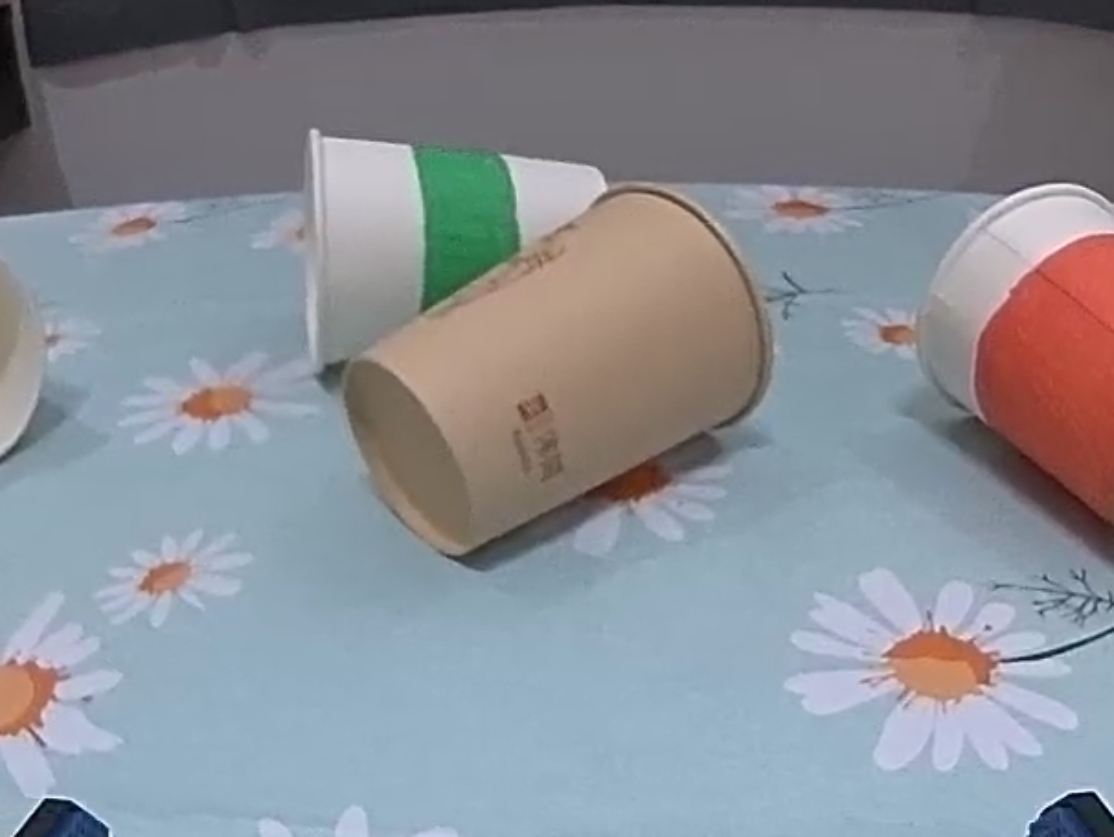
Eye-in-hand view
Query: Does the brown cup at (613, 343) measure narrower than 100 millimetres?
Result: yes
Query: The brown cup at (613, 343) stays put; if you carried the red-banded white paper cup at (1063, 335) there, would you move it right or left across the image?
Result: left
